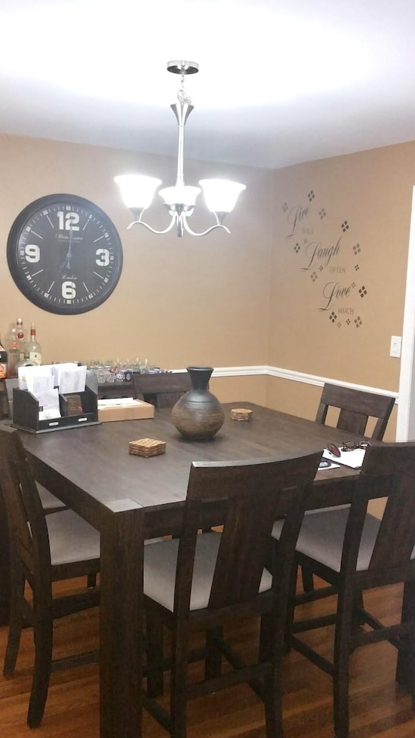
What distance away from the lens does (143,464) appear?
2.29m

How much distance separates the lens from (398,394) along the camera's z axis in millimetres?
3880

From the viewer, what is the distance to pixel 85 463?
227cm

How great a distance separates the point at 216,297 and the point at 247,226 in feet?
1.82

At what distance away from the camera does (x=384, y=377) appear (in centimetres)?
399

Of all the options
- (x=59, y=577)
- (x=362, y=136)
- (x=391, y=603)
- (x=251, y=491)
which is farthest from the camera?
(x=362, y=136)

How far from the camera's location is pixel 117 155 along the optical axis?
4234mm

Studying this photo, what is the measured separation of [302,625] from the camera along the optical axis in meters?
2.28

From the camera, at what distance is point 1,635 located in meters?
2.71

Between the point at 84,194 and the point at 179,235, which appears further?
the point at 84,194

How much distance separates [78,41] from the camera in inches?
95.1

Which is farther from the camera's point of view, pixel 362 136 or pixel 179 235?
pixel 362 136

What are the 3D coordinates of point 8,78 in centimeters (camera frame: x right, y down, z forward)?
(-82, -120, 283)

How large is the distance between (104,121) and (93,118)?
79 millimetres

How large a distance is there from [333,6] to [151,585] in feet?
6.04

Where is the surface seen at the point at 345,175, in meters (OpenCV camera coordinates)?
(0.84, -1.18, 4.17)

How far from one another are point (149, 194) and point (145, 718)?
6.25 ft

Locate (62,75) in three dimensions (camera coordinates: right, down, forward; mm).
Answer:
(-587, -1188, 2760)

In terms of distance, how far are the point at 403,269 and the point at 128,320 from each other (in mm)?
1737

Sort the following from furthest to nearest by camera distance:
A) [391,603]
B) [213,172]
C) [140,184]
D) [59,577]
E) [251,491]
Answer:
[213,172] → [391,603] → [140,184] → [59,577] → [251,491]

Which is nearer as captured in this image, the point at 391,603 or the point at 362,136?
the point at 391,603

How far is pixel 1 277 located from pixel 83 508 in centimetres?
234

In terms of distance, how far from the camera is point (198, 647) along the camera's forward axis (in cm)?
272
